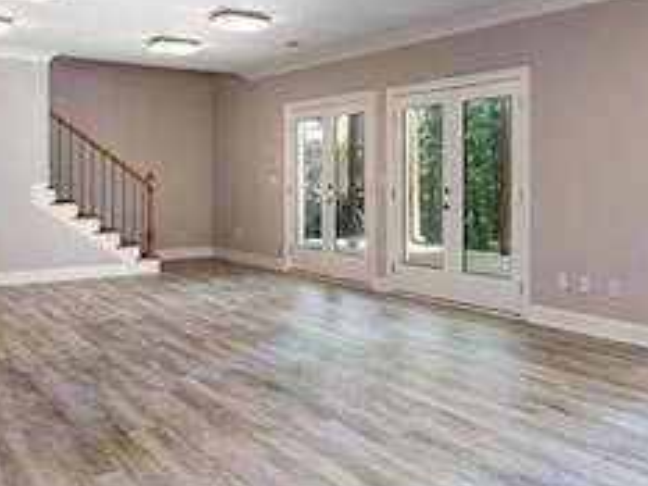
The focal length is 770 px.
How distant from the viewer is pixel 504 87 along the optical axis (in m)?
6.71

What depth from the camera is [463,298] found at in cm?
738

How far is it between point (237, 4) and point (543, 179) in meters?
3.06

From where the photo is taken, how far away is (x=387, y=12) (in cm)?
698

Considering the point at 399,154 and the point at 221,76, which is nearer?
the point at 399,154

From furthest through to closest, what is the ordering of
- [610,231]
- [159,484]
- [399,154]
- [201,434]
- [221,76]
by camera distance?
[221,76] > [399,154] > [610,231] > [201,434] > [159,484]

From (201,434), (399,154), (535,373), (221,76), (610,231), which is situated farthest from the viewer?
(221,76)

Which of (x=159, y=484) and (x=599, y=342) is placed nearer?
(x=159, y=484)

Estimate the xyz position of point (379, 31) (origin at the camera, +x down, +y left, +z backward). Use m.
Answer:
(-2.19, -0.62, -7.89)

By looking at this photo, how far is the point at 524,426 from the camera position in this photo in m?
3.83

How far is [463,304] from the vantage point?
7.37 meters

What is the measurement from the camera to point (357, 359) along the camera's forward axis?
5346 millimetres

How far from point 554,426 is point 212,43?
6.34 metres

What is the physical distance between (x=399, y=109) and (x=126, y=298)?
340 cm

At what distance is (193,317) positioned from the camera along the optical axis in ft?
23.3

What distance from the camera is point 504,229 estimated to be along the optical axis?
6906mm

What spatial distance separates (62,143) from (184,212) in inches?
77.4

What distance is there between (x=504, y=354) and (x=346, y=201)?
13.6 ft

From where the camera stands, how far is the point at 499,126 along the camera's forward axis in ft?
22.6

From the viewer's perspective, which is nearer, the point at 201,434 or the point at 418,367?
the point at 201,434

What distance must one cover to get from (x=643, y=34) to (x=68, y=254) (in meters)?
7.11

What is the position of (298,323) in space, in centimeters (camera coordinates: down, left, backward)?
(68, 16, -671)

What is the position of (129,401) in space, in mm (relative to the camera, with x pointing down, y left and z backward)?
(886, 1047, -4600)
